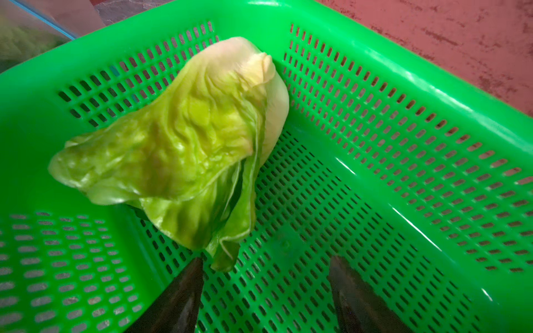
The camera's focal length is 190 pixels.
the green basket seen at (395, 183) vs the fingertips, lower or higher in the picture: higher
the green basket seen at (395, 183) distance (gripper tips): 0.140 m
